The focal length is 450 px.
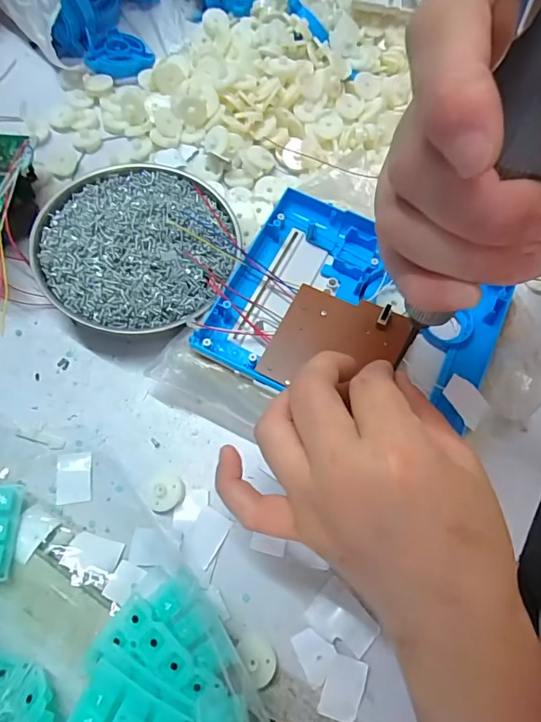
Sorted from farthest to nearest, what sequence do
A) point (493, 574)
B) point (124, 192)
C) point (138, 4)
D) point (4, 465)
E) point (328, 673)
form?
point (138, 4) > point (124, 192) > point (4, 465) > point (328, 673) > point (493, 574)

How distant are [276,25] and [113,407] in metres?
0.326

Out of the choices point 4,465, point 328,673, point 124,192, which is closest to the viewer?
point 328,673

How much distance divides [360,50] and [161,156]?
196 mm

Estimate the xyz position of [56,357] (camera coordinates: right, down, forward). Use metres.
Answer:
(-0.142, -0.002, 0.301)

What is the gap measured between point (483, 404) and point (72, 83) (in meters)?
0.409

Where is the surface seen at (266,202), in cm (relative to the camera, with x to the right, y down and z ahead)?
(-0.3, -12.1, 34.4)

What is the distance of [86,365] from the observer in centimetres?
30.0

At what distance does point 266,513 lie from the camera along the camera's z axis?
20.5cm

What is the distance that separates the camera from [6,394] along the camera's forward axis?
289 millimetres

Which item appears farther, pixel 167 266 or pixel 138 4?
pixel 138 4

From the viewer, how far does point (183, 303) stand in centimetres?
29.3

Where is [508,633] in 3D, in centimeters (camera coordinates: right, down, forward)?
(8.9, 10.2, 16.9)

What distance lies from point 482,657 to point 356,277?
0.689ft

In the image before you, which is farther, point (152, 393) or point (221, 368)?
point (152, 393)

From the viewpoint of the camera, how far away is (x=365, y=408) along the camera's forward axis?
0.190m

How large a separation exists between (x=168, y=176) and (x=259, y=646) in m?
0.310

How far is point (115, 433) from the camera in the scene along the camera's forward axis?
0.936ft

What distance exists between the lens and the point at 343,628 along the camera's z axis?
249 millimetres

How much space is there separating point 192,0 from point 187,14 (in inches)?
0.54

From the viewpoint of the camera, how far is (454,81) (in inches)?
4.25

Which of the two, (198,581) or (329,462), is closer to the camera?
(329,462)

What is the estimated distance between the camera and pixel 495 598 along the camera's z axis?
0.558 ft
